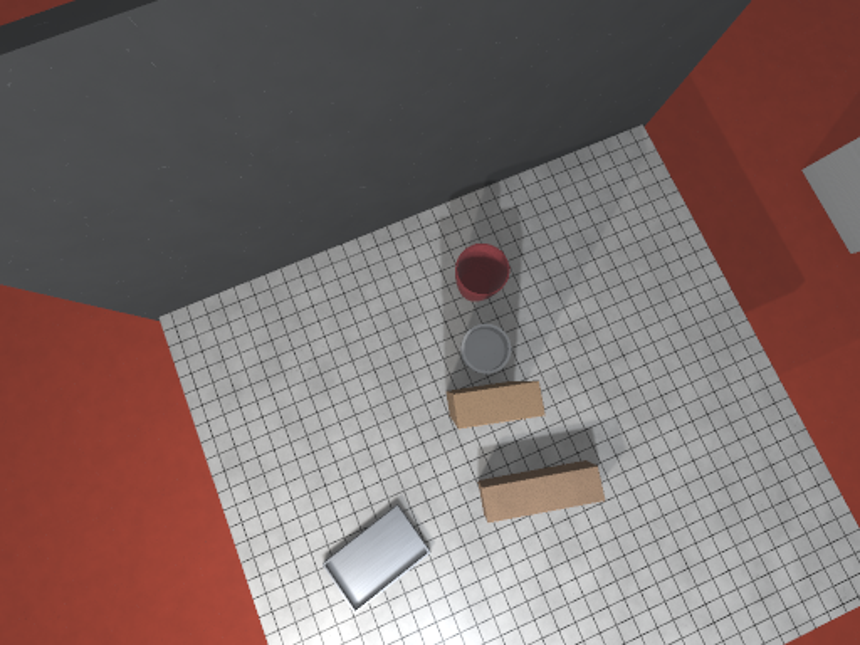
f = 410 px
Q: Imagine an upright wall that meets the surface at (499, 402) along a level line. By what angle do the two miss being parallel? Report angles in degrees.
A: 90
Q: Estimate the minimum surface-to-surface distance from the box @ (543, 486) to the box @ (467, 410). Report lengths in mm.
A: 107
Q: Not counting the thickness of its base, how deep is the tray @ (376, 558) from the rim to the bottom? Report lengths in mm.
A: 9
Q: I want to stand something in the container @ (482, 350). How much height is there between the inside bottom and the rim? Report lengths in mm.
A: 30
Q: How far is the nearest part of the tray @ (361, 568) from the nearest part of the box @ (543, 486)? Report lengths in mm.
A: 104
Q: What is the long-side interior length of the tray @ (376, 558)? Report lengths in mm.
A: 142
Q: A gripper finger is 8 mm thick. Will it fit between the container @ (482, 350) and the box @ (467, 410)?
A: Yes
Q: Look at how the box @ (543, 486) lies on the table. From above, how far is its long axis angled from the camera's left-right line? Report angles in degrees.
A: 10
